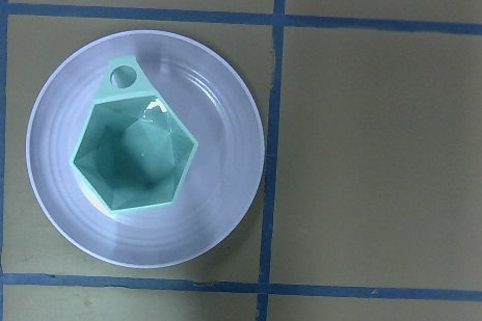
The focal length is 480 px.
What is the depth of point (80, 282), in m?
0.440
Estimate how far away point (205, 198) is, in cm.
42.9
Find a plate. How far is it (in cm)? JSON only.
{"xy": [216, 211], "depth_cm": 42.5}
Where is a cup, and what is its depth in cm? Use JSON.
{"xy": [132, 158], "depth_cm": 42.8}
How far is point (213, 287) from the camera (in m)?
0.442
